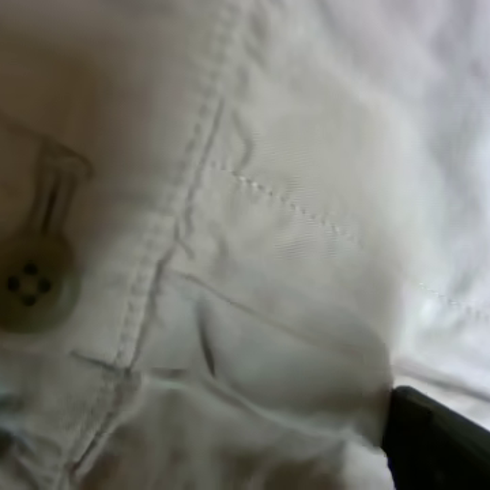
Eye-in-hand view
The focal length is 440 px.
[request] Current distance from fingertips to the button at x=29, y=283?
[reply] Approximately 4.1 centimeters.
